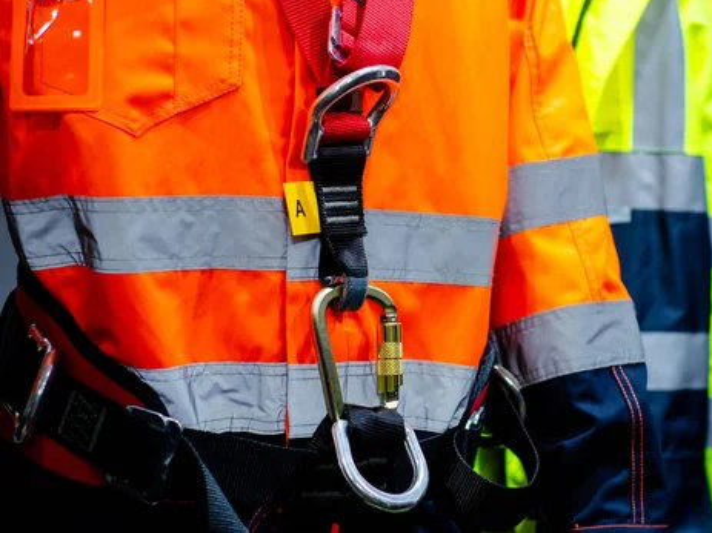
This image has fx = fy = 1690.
**what is distance of the silver carabiner seen at (340, 410) to the camera
I need it in feet. Round it.**
5

